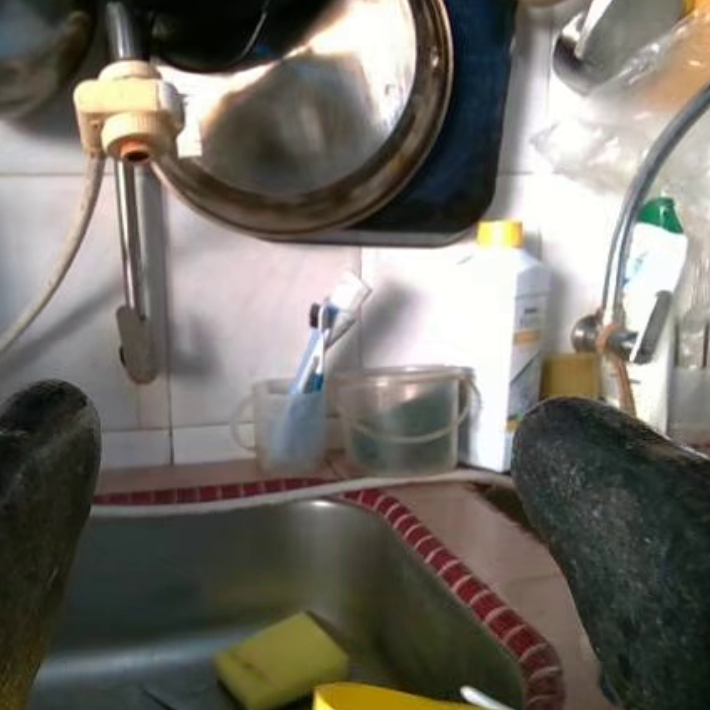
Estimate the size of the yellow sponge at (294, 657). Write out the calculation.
True size ≈ 9.5 cm
Opposite edges: (228, 689), (333, 640)
Size in pixels = √((333 - 228)² + (689 - 640)²) = 116 px
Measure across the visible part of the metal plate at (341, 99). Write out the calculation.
True size ≈ 26.1 cm
Opposite edges: (173, 187), (451, 42)
Size in pixels = √((451 - 173)² + (187 - 42)²) = 314 px
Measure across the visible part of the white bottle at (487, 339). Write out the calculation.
True size ≈ 21.9 cm
Opposite edges: (475, 463), (500, 222)
Size in pixels = √((500 - 475)² + (463 - 222)²) = 242 px
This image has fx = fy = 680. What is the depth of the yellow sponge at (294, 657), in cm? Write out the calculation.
Depth = focal length · true size / size in pixels = 680 · 9.5 / 116 = 55.7 cm
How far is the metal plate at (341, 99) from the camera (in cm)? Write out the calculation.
Depth = focal length · true size / size in pixels = 680 · 26.1 / 314 = 56.5 cm
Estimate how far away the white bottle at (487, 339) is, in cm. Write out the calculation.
Depth = focal length · true size / size in pixels = 680 · 21.9 / 242 = 61.5 cm
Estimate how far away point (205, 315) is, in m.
0.631
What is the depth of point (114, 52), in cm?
41.9
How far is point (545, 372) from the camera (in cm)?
68.1
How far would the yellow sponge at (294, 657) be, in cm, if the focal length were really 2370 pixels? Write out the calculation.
Depth = focal length · true size / size in pixels = 2370 · 9.5 / 116 = 194.1 cm
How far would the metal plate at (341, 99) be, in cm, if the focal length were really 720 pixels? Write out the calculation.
Depth = focal length · true size / size in pixels = 720 · 26.1 / 314 = 59.8 cm
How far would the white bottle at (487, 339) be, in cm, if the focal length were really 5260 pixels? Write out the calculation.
Depth = focal length · true size / size in pixels = 5260 · 21.9 / 242 = 476.0 cm
